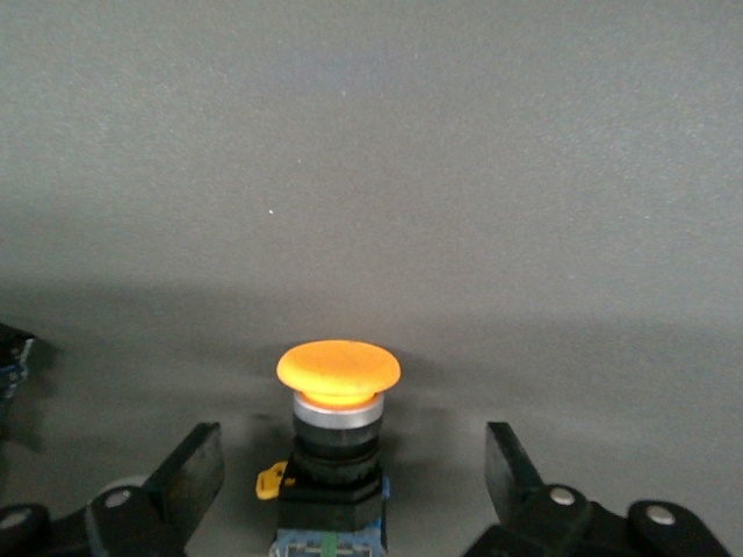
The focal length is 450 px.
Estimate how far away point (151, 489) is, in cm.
11.5
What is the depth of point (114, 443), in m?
0.167
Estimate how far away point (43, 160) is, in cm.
15.6
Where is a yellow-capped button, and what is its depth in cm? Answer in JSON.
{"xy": [339, 374], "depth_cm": 13.8}
